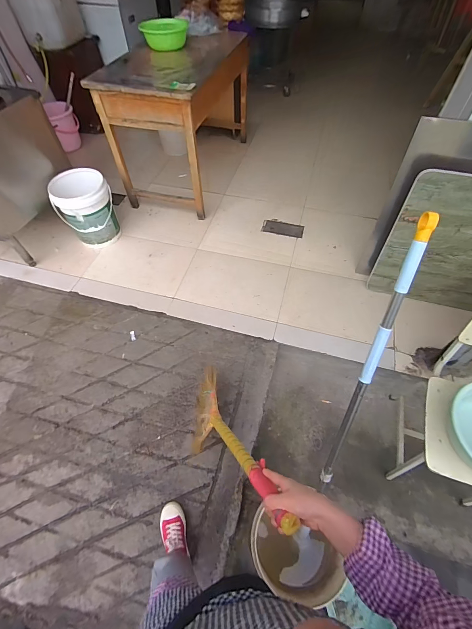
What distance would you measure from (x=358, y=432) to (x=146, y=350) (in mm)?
1145

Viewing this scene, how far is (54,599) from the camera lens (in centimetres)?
119.6

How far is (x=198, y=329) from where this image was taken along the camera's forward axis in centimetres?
158.5

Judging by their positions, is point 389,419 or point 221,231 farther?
point 221,231

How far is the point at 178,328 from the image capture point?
1.593 metres

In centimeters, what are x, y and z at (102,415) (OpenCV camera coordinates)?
(-65.3, 49.6, 144.0)

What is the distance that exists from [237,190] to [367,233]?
1.040 meters

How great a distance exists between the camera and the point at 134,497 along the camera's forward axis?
131.9 centimetres

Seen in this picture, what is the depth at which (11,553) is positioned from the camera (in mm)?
1271

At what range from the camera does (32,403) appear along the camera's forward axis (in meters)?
1.483

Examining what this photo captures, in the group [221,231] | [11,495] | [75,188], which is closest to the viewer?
[11,495]

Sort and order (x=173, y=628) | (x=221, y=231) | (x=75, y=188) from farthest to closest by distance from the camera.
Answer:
(x=221, y=231) → (x=75, y=188) → (x=173, y=628)

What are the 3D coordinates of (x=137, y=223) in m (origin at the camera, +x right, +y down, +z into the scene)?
(-0.685, -0.638, 2.055)

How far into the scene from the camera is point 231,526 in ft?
4.185

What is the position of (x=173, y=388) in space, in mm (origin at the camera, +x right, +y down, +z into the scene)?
(-314, 369, 1470)

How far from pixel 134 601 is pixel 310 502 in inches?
47.97

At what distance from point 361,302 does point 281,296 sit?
0.431 m

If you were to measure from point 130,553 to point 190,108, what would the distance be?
2.108 m

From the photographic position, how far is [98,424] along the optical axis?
1426mm

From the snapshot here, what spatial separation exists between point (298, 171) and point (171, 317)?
1.719m

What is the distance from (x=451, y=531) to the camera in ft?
4.360

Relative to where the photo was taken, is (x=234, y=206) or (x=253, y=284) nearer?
(x=253, y=284)
